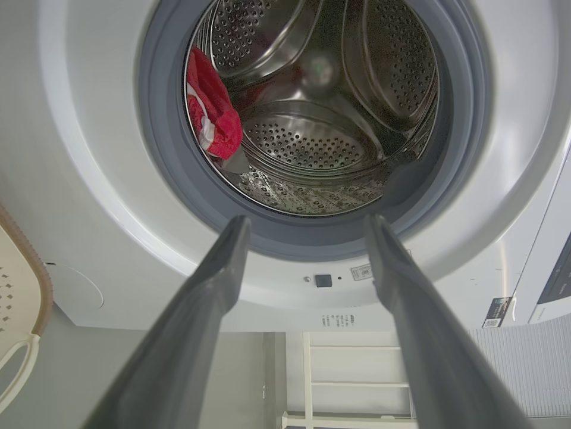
Relative to the camera, the spot at (140,155) sits at a depth of 34 centimeters.
The spot at (287,370) is at a depth of 217 centimeters.
The camera sees the spot at (313,359) at a depth of 221 centimeters.
The camera depth at the spot at (486,214) is 31 centimeters.
Of the spot at (419,64) and the spot at (253,171), the one nearer the lens is the spot at (419,64).
